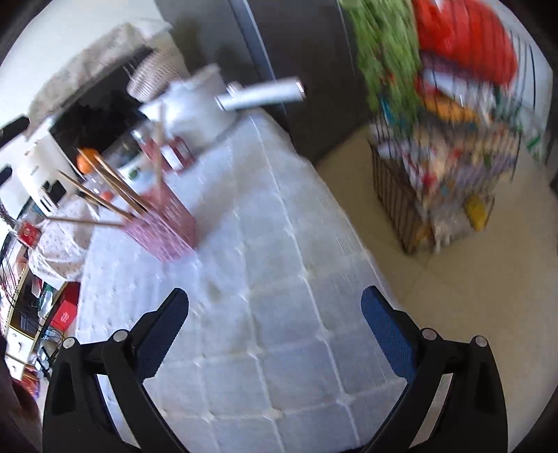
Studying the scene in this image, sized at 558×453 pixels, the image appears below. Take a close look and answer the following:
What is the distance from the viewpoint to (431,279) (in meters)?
0.465

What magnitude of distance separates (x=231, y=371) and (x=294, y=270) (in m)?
0.138

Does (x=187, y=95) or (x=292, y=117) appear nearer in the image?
(x=187, y=95)

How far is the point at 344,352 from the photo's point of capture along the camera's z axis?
17.6 centimetres

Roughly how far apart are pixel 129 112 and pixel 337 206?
2.420 ft

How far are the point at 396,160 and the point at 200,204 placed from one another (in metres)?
0.426

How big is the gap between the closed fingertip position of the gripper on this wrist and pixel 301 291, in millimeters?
108

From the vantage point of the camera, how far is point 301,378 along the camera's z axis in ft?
0.564

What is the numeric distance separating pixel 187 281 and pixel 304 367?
200 millimetres

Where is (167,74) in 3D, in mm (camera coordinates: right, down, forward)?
(-265, -387, 377)

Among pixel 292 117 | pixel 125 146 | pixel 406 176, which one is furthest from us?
pixel 292 117

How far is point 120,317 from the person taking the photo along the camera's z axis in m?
0.282

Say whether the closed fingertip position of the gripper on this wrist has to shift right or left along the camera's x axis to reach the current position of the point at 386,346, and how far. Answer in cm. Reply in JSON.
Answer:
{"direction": "right", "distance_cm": 4.8}

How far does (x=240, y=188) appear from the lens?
0.373 metres

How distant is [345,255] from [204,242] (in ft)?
0.686

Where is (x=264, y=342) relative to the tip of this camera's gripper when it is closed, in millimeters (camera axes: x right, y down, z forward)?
(-13, 82, 76)

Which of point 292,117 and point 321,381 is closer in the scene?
point 321,381

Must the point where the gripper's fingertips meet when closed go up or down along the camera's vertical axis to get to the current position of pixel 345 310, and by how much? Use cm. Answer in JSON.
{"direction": "down", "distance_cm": 4.5}

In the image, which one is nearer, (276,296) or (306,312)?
(306,312)

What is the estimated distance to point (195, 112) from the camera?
0.425 m

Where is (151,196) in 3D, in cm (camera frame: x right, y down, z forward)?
(-19.4, -5.4, 29.5)

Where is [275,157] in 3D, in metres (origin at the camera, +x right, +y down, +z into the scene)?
(0.001, -0.140, 0.396)

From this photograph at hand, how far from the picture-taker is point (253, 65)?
0.501 metres

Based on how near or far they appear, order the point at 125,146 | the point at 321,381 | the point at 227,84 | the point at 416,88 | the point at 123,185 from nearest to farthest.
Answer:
the point at 321,381
the point at 416,88
the point at 123,185
the point at 125,146
the point at 227,84

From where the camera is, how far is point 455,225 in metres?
0.411

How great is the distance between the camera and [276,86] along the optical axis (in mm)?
379

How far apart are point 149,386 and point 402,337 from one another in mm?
307
